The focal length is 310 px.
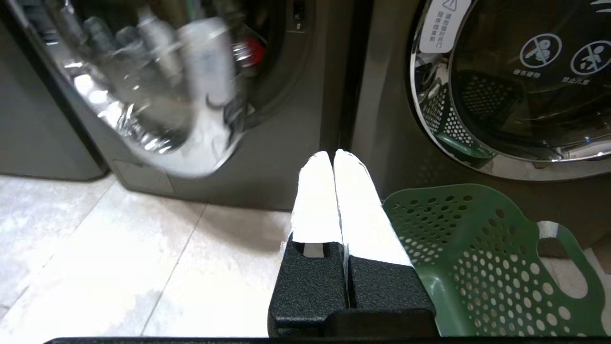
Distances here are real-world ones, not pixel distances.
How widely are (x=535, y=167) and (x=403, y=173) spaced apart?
25.5cm

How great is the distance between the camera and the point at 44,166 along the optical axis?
967 mm

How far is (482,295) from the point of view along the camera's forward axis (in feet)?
2.270

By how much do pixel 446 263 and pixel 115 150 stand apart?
938 millimetres

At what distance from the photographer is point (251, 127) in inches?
27.93

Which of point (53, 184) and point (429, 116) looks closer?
point (429, 116)

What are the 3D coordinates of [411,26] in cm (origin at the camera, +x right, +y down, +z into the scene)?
(16.8, -23.1, 48.6)

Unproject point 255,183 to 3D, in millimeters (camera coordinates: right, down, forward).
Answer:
(-140, 30, 863)

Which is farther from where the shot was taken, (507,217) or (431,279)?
(431,279)

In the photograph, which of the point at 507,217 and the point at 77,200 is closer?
the point at 507,217

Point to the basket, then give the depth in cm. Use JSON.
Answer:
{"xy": [477, 258], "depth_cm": 70.3}

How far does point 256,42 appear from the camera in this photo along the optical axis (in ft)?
1.927

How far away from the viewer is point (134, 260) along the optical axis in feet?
2.743

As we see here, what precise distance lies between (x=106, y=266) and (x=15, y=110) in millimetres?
476

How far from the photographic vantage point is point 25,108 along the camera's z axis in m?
0.801

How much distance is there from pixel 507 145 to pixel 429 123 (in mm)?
162

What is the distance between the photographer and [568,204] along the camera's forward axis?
701 mm

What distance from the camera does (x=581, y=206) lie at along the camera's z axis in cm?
70.4
